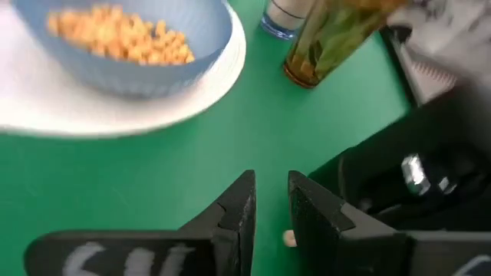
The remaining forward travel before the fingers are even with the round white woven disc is 0.100 m.
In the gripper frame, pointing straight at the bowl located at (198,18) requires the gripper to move up.
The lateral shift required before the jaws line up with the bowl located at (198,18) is 0.065 m left.
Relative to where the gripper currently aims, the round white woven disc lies 0.171 m left and 0.010 m up.
